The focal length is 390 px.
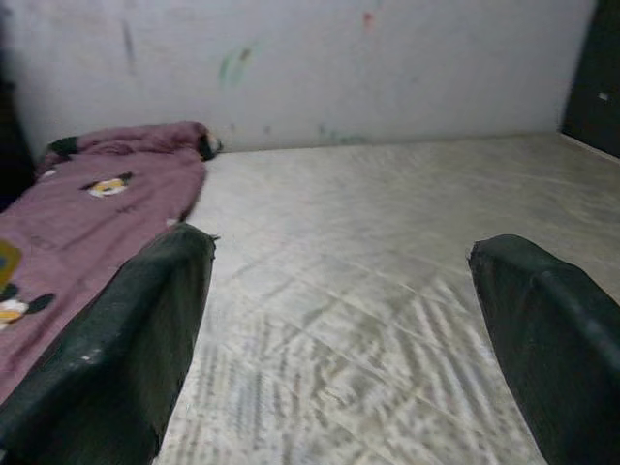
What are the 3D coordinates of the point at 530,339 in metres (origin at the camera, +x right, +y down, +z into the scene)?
(0.044, 0.022, 0.078)

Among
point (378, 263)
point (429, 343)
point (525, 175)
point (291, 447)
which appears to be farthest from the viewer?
point (525, 175)

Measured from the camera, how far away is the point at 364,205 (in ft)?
3.231

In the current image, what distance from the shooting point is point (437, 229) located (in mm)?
878

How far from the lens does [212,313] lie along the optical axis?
675mm

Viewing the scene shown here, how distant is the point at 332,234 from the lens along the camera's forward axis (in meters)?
0.874

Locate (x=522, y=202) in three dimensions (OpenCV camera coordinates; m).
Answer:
(0.524, -0.064, 0.974)

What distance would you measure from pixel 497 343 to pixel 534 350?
0.052 feet

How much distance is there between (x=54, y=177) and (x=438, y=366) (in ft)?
3.709

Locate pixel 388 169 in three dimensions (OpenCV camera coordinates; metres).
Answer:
(0.237, -0.180, 1.187)

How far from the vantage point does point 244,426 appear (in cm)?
49.5

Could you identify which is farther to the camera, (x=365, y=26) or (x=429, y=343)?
(x=365, y=26)

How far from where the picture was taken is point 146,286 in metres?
0.070

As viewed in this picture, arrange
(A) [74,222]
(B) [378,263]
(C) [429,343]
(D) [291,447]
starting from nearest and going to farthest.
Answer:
(D) [291,447] < (C) [429,343] < (B) [378,263] < (A) [74,222]

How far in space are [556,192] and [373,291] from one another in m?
0.639

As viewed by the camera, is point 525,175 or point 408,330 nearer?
point 408,330

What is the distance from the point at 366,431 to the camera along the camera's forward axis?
48.2cm

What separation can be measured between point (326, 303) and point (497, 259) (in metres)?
0.607

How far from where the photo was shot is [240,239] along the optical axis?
87.5 centimetres

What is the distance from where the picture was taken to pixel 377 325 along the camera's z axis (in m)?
0.633

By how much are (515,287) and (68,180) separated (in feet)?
4.156

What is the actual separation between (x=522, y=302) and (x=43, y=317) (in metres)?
0.755

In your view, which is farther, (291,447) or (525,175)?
(525,175)
